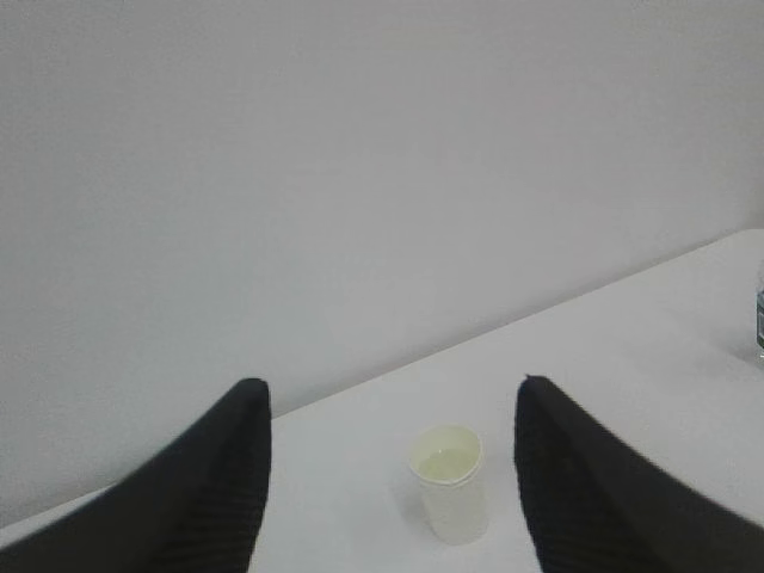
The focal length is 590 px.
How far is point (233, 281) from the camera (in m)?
0.690
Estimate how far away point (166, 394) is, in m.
0.721
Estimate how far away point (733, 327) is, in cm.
72.9
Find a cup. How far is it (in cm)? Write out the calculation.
Location: (447, 453)
Opposite edges: (421, 487), (481, 482)
Apparent size = √((481 − 421)² + (487 − 482)²) = 60 px
Actual size ≈ 5.1 cm
Depth = focal length × actual size / apparent size = 590 × 5.1 / 60 = 50.1 cm
